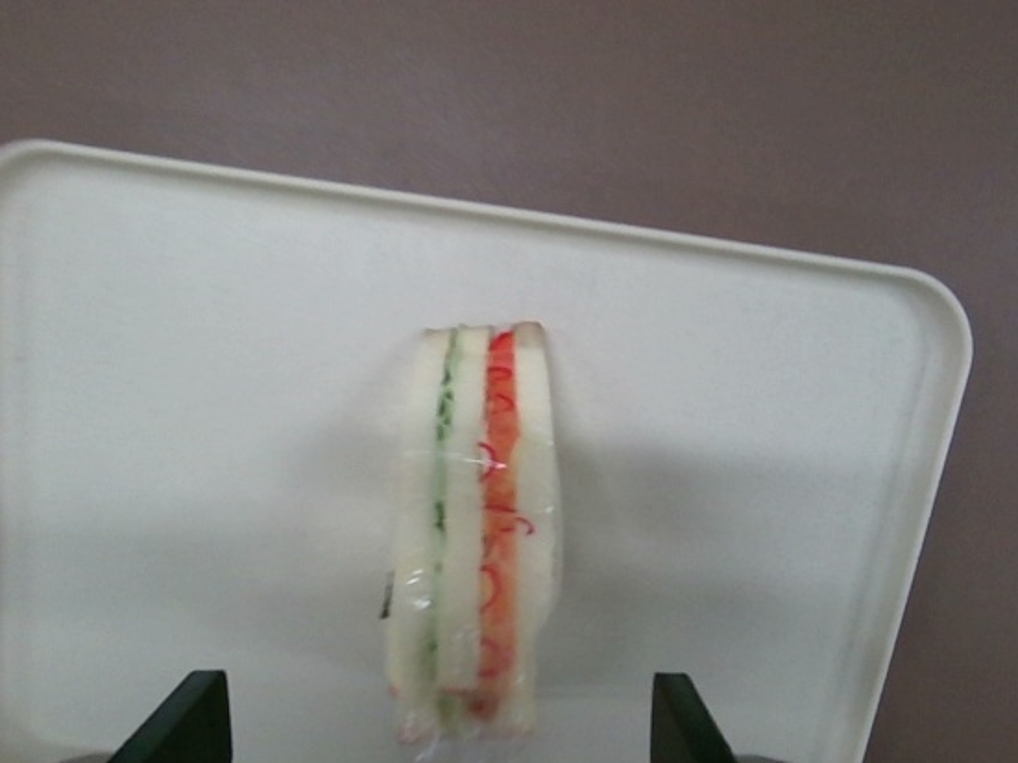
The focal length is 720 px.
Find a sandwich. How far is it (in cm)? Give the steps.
Pixel: (472, 536)
Edges: (395, 534), (560, 547)
Size in the image = √((560 - 395)² + (547 - 534)²) = 166 px
True size ≈ 5.3 cm
Depth = focal length × true size / size in the image = 720 × 5.3 / 166 = 23.0 cm
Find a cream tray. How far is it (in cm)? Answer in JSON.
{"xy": [181, 407], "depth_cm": 28.2}
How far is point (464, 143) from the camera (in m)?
0.264
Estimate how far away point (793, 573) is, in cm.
29.8
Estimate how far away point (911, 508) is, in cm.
29.1
